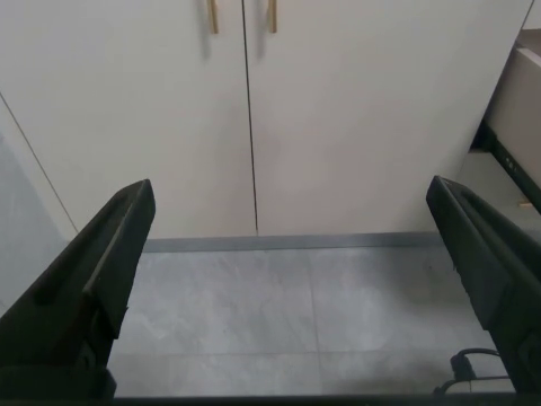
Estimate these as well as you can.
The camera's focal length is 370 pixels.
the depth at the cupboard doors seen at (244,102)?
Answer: 0.599 m
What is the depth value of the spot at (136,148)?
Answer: 0.645 m
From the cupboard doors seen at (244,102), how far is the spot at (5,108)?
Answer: 0.379 m
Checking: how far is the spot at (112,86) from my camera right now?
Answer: 0.565 m
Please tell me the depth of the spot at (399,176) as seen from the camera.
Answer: 0.724 m
